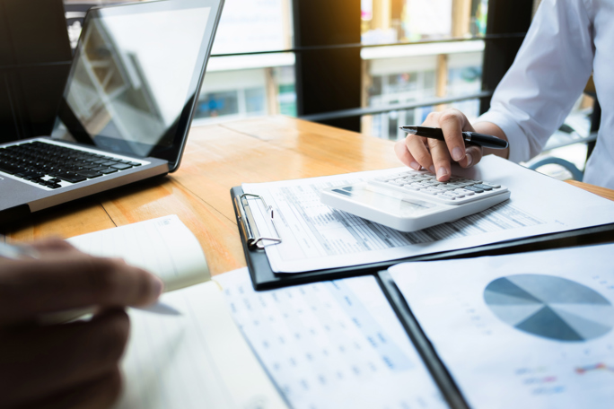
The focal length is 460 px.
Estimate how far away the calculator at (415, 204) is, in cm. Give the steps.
Edge pixels: (320, 196), (509, 191)
True span ≈ 17.3 cm
Span in pixels = √((509 − 320)² + (196 − 191)²) = 189 px
Distance = focal length × true span ÷ span in pixels = 460 × 17.3 ÷ 189 = 42.1 cm
